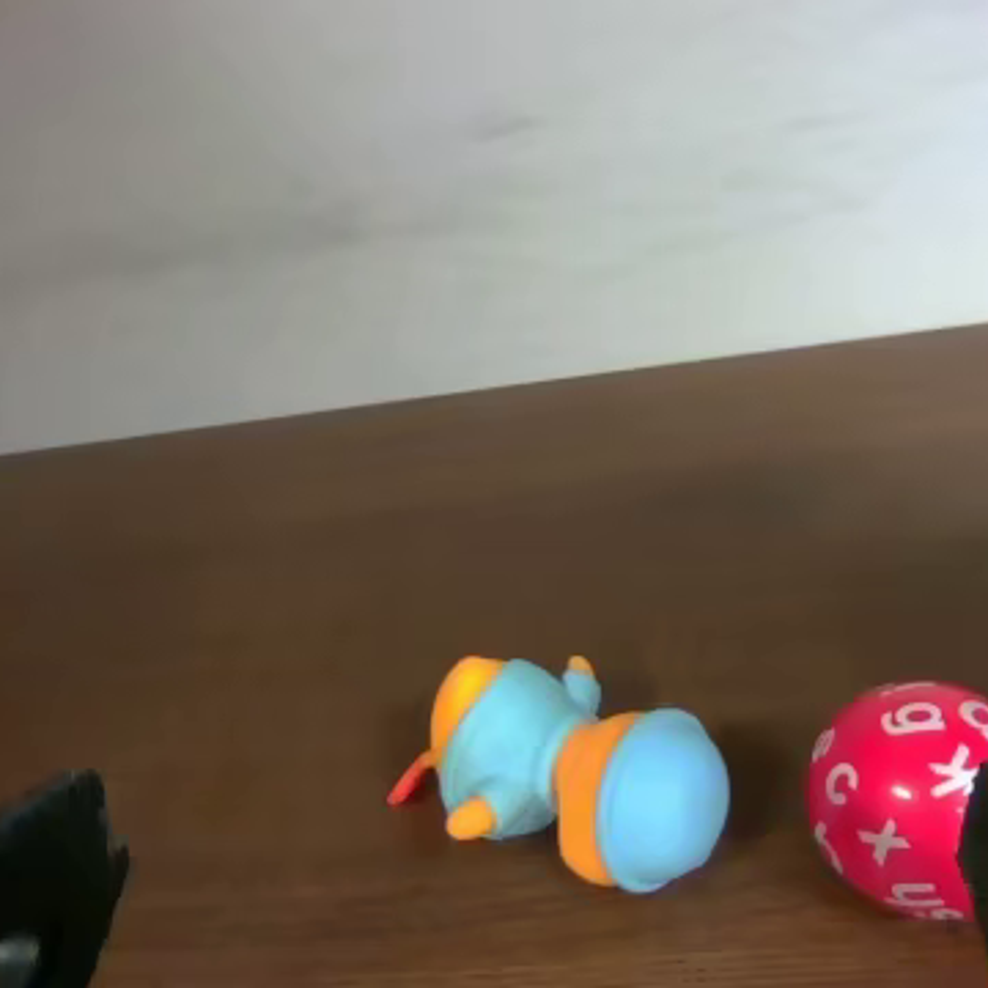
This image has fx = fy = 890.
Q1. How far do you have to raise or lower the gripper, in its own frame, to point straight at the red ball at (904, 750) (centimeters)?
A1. down: 9.3cm

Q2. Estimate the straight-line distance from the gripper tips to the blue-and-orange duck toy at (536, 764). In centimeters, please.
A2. 19.2cm

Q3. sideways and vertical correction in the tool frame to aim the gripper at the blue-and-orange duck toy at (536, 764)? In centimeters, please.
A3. left: 0.4cm; down: 12.7cm

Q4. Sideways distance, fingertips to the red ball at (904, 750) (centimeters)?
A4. right: 9.5cm

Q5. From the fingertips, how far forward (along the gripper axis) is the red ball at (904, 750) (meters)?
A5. 0.113m

